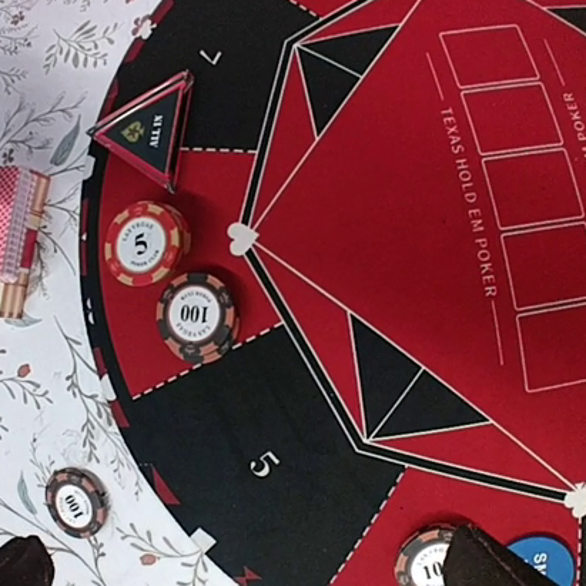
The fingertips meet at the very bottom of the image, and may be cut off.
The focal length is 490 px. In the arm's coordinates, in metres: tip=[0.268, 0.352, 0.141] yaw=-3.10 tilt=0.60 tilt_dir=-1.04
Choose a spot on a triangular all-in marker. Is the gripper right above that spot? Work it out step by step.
Triangular all-in marker: at (147, 121)
Going straight down, the gripper lands at: (331, 452)
Error right in the image ≈ -0.090 m
Error up in the image ≈ 0.175 m
Image right, in the arm's axes = (cos(yaw), sin(yaw)) = (cos(-3.10), sin(-3.10)) = (-0.999, -0.042)
Image up, in the arm's axes = (-sin(yaw), cos(yaw)) = (0.042, -0.999)
Move = error right · image right + error up · image up = -0.090 · (-0.999, -0.042) + 0.175 · (0.042, -0.999) = (0.097, -0.171) m
Goal = tip + move = (0.268, 0.352) + (0.097, -0.171) = (0.365, 0.181) m
Length of the move = √(0.097² + (-0.171)²) = 0.197 m
Lined up (within 0.02 m)? 0.197 ≥ 0.02, so no
